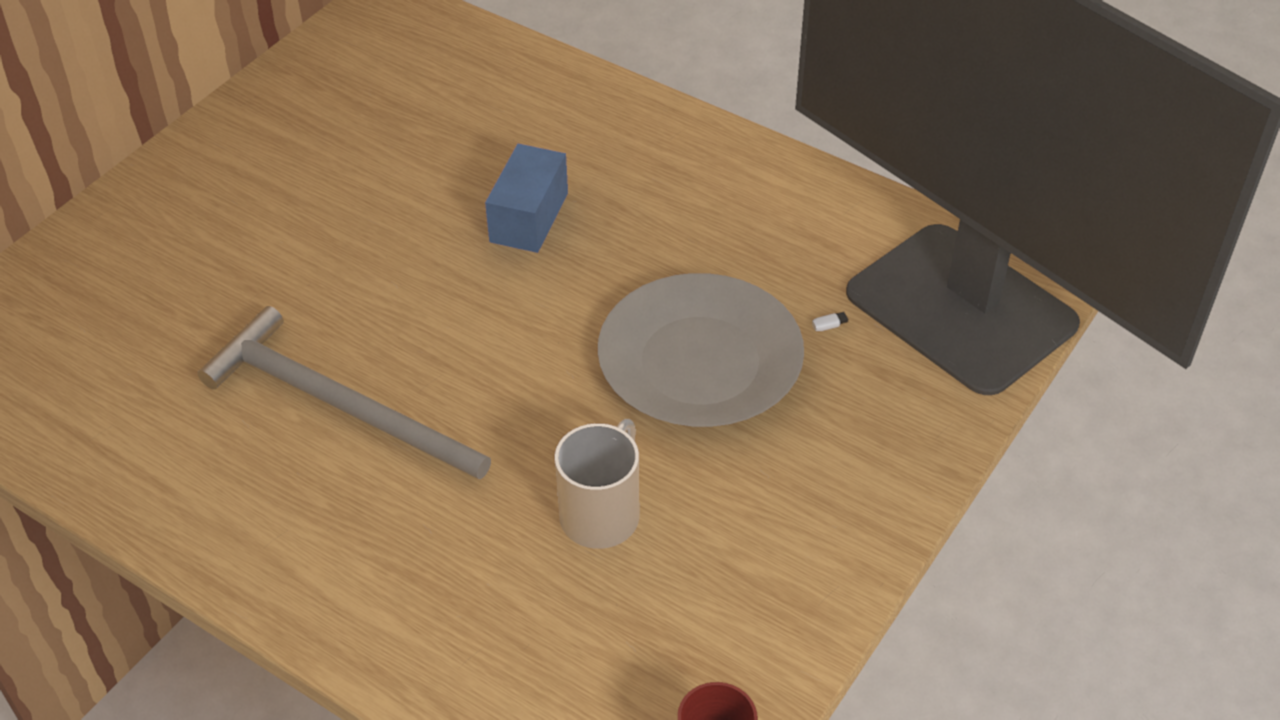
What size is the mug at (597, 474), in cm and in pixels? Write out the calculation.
Real span ≈ 12.0 cm
Endpoints: (594, 424), (603, 547)
Span in pixels = √((603 − 594)² + (547 − 424)²) = 123 px
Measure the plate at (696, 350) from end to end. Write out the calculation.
Real span ≈ 21.9 cm
Endpoints: (598, 350), (803, 350)
Span in pixels = 803 − 598 = 205 px
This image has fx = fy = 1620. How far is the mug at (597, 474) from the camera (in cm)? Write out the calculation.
Depth = focal length × real span ÷ span in pixels = 1620 × 12.0 ÷ 123 = 158.0 cm
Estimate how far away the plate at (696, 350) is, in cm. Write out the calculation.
Depth = focal length × real span ÷ span in pixels = 1620 × 21.9 ÷ 205 = 173.1 cm
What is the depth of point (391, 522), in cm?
161.2
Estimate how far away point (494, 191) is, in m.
1.841
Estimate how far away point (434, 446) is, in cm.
164.7
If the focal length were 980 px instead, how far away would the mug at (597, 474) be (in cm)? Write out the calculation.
Depth = focal length × real span ÷ span in pixels = 980 × 12.0 ÷ 123 = 95.6 cm
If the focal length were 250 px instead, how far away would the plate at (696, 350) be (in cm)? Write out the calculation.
Depth = focal length × real span ÷ span in pixels = 250 × 21.9 ÷ 205 = 26.7 cm
